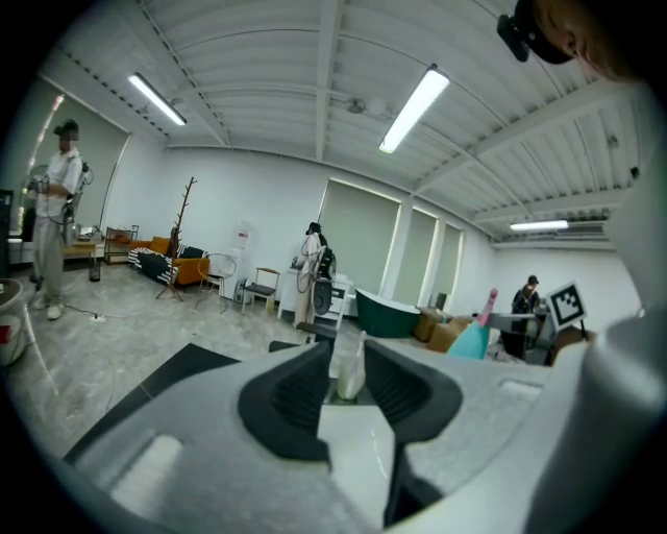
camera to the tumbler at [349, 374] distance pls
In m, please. 0.360 m
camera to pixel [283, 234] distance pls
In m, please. 2.629 m
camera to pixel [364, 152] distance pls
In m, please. 2.228 m
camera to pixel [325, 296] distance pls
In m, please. 1.965 m
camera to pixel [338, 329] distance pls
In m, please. 2.324 m
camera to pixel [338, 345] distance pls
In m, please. 1.877 m
